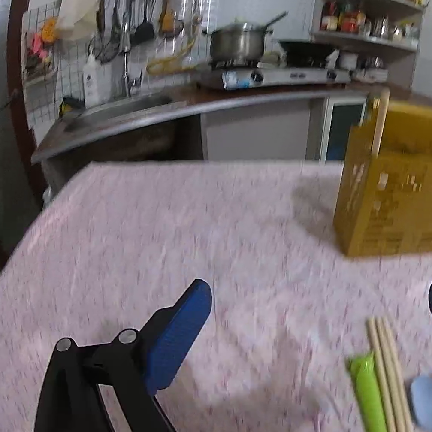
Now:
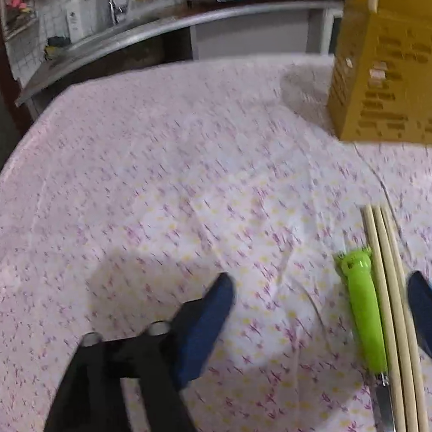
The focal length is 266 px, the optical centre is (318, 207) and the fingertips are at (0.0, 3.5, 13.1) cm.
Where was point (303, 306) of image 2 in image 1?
[322, 397]
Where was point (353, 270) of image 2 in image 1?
[359, 369]
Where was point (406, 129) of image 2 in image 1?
[403, 244]
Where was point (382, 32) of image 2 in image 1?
[382, 170]
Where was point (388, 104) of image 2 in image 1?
[387, 226]
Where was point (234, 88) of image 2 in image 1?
[250, 201]
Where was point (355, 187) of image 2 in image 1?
[360, 303]
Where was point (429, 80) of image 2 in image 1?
[422, 203]
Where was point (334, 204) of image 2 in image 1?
[343, 318]
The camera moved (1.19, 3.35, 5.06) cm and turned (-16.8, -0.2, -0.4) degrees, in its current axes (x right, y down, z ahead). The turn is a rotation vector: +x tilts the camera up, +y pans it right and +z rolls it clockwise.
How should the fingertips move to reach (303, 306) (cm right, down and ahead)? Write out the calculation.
Same point in image 1: (322, 397)
Lens distortion: too large to triangulate
Estimated depth ≈ 14.9 cm
Right of the camera ≈ -0.9 cm
Down from the camera ≈ 5.8 cm
From the fingertips = (right, down, depth) - fingertips = (-0.9, 5.8, 14.9) - (0.0, 3.5, 13.1) = (-0.9, 2.3, 1.8) cm
Between the fingers? no
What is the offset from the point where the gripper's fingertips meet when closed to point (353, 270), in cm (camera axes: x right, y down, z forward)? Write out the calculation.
Same point in image 1: (359, 369)
Lens distortion: too large to triangulate
Estimated depth ≈ 15.8 cm
Right of the camera = (x - centre x) · depth / focal length = (353 - 318) · 15.8 / 266 = 2.1 cm
Down from the camera = (y - centre y) · depth / focal length = (270 - 207) · 15.8 / 266 = 3.7 cm
From the fingertips = (right, down, depth) - fingertips = (2.1, 3.7, 15.8) - (0.0, 3.5, 13.1) = (2.1, 0.2, 2.7) cm
Between the fingers? no
